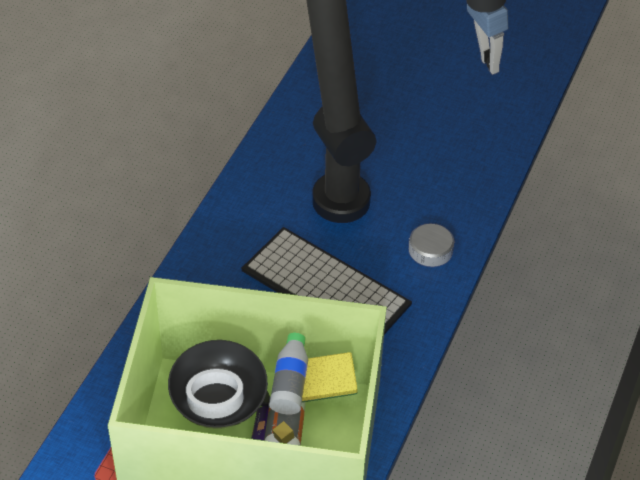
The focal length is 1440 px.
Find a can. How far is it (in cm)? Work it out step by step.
Pixel: (431, 245)
Edges: (409, 245), (453, 245)
Apparent size = 453 − 409 = 44 px
Actual size ≈ 8.3 cm
Distance = focal length × actual size ÷ apparent size = 1440 × 8.3 ÷ 44 = 271.6 cm
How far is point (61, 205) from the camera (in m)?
3.894
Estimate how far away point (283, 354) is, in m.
2.343
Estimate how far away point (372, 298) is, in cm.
266.2
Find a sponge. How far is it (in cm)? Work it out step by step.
Pixel: (329, 377)
Edges: (305, 380), (354, 373)
Apparent size = √((354 − 305)² + (380 − 373)²) = 49 px
Actual size ≈ 8.2 cm
Distance = focal length × actual size ÷ apparent size = 1440 × 8.2 ÷ 49 = 241.0 cm
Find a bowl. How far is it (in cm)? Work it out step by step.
Pixel: (218, 392)
Edges: (168, 384), (267, 384)
Apparent size = 267 − 168 = 99 px
Actual size ≈ 16.0 cm
Distance = focal length × actual size ÷ apparent size = 1440 × 16.0 ÷ 99 = 232.7 cm
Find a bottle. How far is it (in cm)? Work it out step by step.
Pixel: (290, 376)
Edges: (283, 413), (297, 333)
Apparent size = √((297 − 283)² + (413 − 333)²) = 81 px
Actual size ≈ 13.6 cm
Distance = focal length × actual size ÷ apparent size = 1440 × 13.6 ÷ 81 = 241.8 cm
